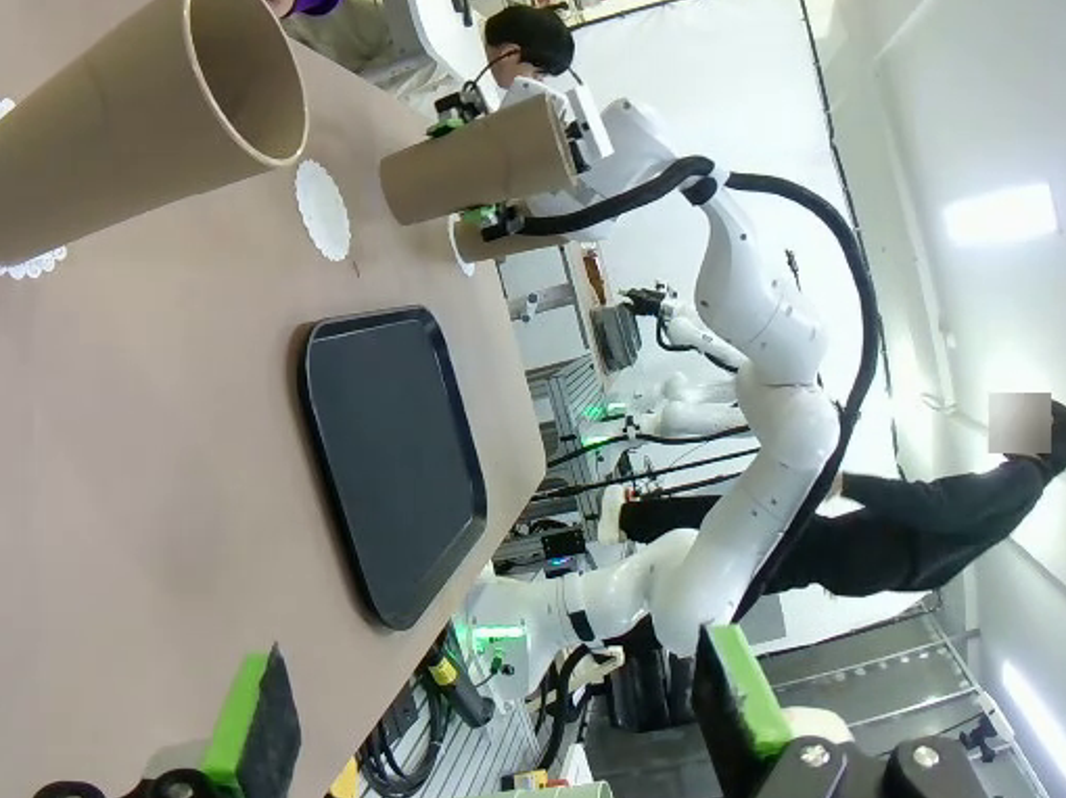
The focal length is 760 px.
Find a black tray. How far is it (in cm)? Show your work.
Location: (381, 400)
Edge pixels: (357, 316), (436, 591)
Size in the image = sqrt((436 - 357)^2 + (591 - 316)^2) = 286 px
Physical size: about 26.2 cm
Depth = focal length * physical size / size in the image = 760 * 26.2 / 286 = 69.6 cm
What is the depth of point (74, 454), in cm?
32.3
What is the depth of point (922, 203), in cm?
342.1
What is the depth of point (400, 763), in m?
0.82
